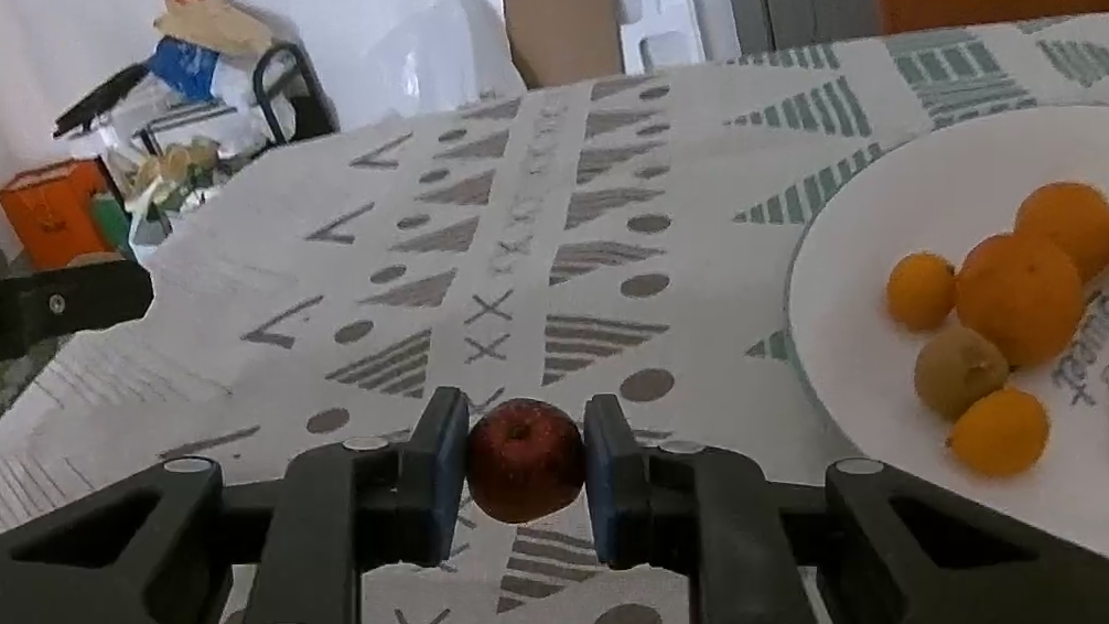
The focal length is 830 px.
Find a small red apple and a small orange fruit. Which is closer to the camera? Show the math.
Small red apple: pixel (523, 451), depth ≈ 11.8 cm
Small orange fruit: pixel (922, 287), depth ≈ 24.7 cm
Depths: 11.8 < 24.7
Answer: small red apple
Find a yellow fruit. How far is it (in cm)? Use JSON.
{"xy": [1001, 437], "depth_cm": 18.9}
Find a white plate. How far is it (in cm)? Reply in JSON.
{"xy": [951, 187], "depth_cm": 27.7}
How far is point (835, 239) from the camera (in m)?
0.264
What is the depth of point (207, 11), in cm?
183.6
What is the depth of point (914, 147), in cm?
28.9
